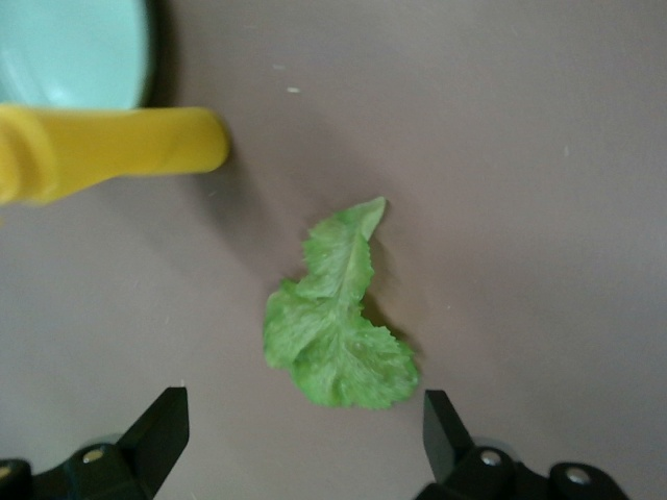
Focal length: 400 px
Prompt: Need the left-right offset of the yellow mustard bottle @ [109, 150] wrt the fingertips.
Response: 108 millimeters left

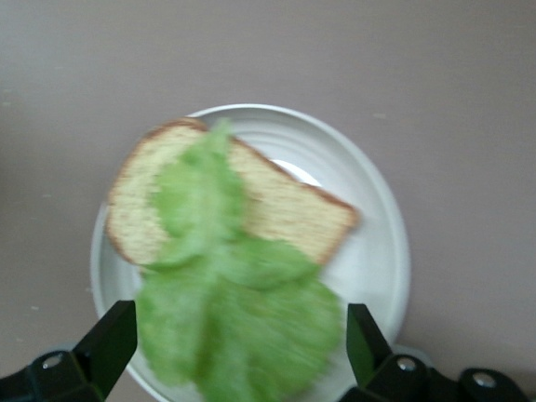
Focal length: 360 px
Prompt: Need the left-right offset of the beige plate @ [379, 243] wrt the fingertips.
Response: 80 millimeters right

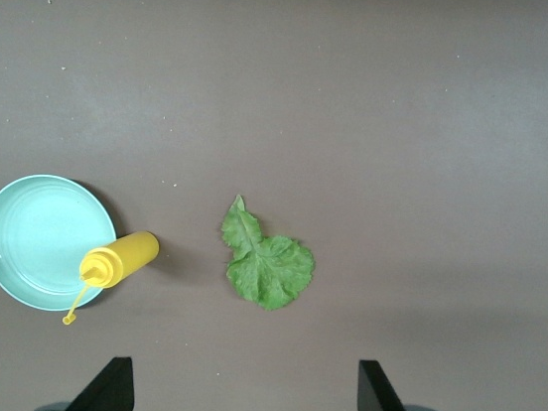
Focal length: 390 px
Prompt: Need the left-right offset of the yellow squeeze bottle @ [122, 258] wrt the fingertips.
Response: 160 millimeters left

